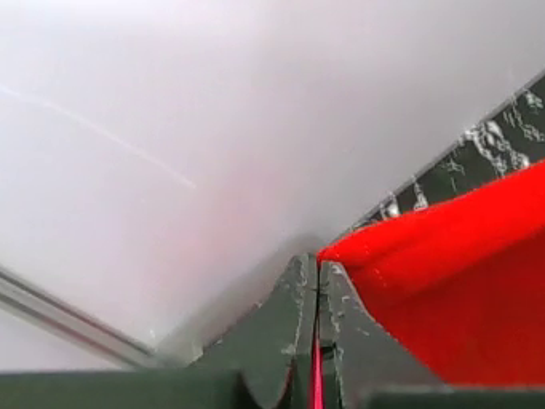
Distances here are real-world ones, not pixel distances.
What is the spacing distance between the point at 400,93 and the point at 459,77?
0.087m

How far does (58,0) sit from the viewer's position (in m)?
0.588

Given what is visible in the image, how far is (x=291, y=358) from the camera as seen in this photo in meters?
0.087

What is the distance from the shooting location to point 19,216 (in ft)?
2.310

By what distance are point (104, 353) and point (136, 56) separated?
1.299 ft

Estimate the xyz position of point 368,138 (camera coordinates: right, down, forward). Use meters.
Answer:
(0.126, -0.087, 0.804)

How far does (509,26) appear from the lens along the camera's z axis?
770 mm

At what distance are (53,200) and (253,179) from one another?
0.231m

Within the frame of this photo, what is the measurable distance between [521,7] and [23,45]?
1.899 ft

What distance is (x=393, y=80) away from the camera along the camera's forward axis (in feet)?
2.503

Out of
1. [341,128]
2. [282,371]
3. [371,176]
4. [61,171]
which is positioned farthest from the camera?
[371,176]

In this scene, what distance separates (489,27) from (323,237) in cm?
35.9

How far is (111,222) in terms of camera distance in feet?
2.462

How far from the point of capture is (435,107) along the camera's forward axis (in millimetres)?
810

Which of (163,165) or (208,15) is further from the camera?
(163,165)

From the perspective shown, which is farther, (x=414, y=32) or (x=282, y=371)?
(x=414, y=32)

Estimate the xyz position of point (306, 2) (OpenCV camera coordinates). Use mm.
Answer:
(37, -218, 666)

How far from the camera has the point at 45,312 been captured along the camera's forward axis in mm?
756

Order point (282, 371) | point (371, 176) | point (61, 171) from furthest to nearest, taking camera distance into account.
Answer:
point (371, 176) → point (61, 171) → point (282, 371)

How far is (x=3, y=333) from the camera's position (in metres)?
0.697

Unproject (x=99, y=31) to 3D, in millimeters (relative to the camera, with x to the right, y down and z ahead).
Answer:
(-166, -168, 616)

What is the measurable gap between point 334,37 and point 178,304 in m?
0.415

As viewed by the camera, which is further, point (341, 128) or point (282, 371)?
point (341, 128)
